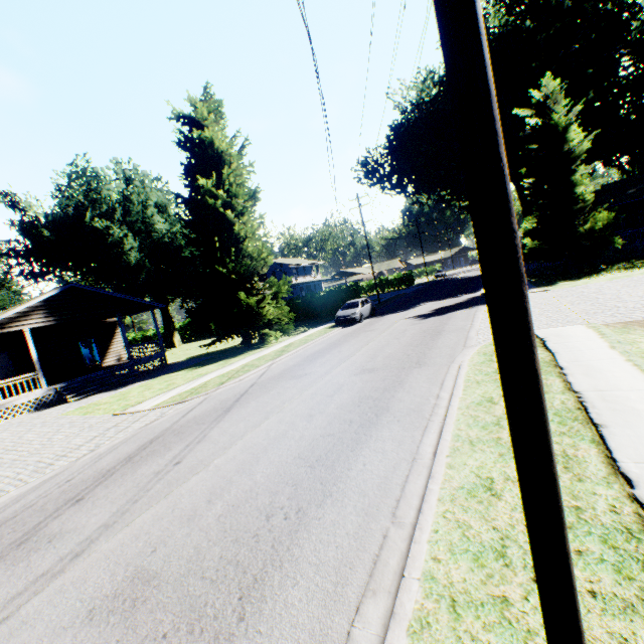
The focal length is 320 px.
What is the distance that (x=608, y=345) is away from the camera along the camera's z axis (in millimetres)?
7773

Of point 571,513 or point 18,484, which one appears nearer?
point 571,513

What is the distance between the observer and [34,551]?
4941 mm

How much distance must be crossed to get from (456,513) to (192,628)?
2965mm

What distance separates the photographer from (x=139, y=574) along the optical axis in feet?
13.1

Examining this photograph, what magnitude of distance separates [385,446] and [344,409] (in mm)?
2209

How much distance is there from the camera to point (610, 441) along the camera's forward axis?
4.33m

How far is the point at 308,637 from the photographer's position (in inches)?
112

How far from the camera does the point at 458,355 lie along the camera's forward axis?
9.99 m

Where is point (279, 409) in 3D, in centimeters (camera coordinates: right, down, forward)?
(-118, 240, 888)

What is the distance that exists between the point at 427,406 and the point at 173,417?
794 centimetres

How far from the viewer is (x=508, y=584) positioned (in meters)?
2.78

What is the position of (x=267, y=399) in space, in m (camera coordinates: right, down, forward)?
(-1.70, 2.41, 9.95)

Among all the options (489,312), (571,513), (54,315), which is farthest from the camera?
(54,315)

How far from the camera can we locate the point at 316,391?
9.66 meters

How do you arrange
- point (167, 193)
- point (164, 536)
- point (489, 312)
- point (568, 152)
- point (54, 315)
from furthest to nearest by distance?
point (167, 193) → point (568, 152) → point (54, 315) → point (164, 536) → point (489, 312)

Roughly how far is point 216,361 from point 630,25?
62437 millimetres

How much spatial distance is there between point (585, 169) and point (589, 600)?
93.3 ft

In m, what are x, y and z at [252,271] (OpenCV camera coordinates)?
(-5.17, -3.76, 23.80)

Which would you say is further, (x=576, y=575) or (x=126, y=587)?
(x=126, y=587)

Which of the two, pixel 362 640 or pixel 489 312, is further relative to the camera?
pixel 362 640

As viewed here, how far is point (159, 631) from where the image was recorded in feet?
10.5

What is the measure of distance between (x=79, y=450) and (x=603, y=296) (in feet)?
66.0
